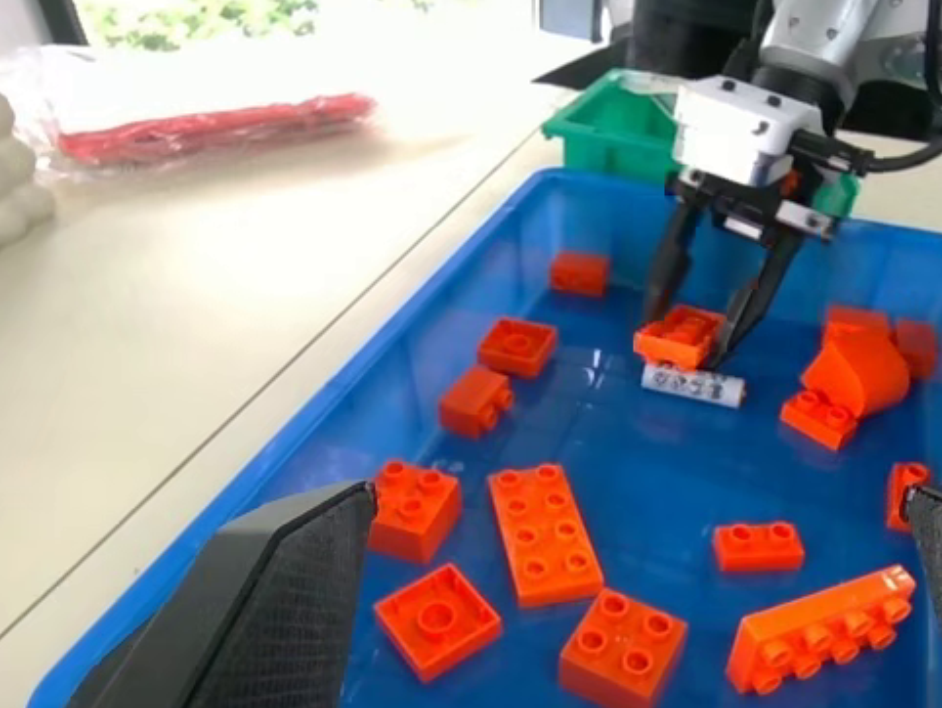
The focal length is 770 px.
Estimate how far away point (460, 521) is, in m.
0.282
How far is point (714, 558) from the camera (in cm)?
27.6
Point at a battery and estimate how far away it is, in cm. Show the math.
Pixel: (692, 386)
Edge pixels: (644, 373), (743, 395)
Size in the image = √((743 - 644)² + (395 - 373)²) = 101 px
Physical size ≈ 4.4 cm
Distance from the camera = focal length × physical size / size in the image = 770 × 4.4 / 101 = 33.5 cm
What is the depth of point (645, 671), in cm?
21.8
